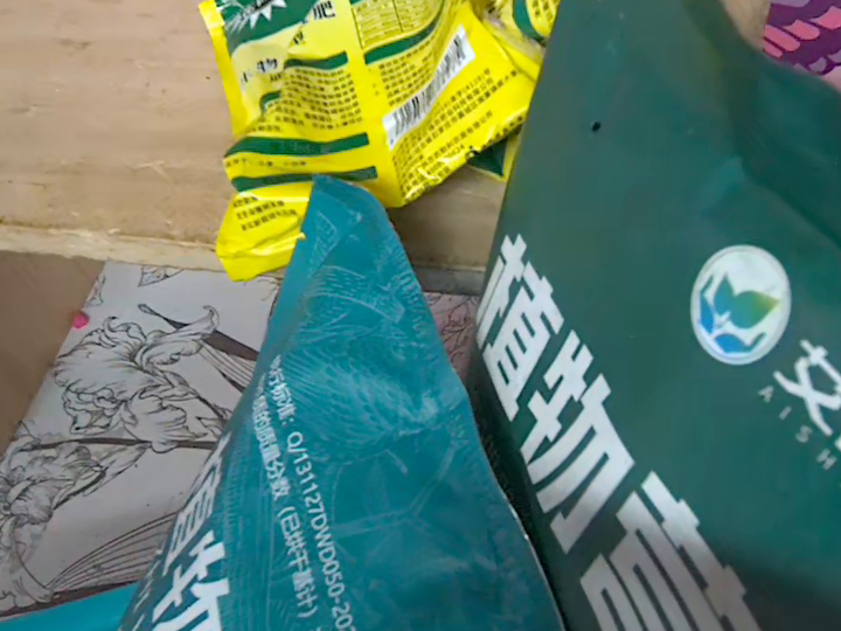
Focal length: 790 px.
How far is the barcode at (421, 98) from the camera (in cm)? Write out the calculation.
Real size ≈ 3.7 cm
Edges: (388, 141), (468, 39)
Apparent size = √((468 − 388)² + (141 − 39)²) = 130 px
Depth = focal length × real size / apparent size = 790 × 3.7 / 130 = 22.5 cm
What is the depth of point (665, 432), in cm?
14.6
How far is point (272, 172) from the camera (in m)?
0.236
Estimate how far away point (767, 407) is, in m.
0.128
